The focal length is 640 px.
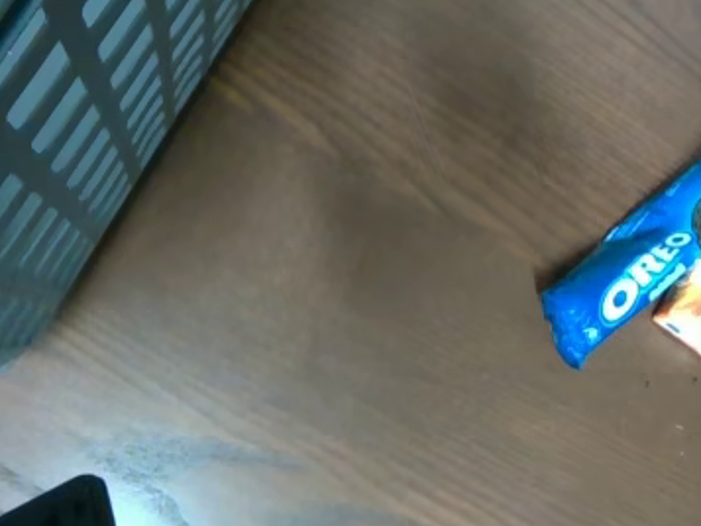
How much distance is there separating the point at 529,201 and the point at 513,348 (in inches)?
3.98

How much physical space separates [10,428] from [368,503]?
0.204 m

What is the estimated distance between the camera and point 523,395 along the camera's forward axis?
40.5 cm

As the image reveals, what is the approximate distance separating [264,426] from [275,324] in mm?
61

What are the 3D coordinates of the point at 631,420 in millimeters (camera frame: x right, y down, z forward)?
(191, 107, 412)

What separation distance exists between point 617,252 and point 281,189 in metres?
0.219

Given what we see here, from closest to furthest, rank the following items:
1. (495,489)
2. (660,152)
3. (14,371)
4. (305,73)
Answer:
(14,371), (495,489), (305,73), (660,152)

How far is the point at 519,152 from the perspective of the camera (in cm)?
43.2

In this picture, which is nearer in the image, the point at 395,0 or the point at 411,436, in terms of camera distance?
the point at 411,436

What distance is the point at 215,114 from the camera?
407 millimetres

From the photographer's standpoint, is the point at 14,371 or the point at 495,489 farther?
the point at 495,489

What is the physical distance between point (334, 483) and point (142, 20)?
10.59 inches

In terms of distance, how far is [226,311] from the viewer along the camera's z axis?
38.9 cm

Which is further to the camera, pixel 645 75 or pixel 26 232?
pixel 645 75

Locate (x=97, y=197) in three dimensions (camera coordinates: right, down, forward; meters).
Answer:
(-0.117, -0.030, 0.311)

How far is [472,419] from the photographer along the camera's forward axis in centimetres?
39.8

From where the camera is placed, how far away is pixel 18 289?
0.279 m

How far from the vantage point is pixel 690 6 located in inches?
18.57

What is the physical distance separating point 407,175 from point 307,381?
147mm

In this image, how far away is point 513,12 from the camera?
1.471 ft

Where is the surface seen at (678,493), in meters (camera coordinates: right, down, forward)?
(0.224, 0.158, 0.409)

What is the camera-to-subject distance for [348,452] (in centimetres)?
38.4

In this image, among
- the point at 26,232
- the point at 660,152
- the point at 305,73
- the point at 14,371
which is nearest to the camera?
the point at 26,232
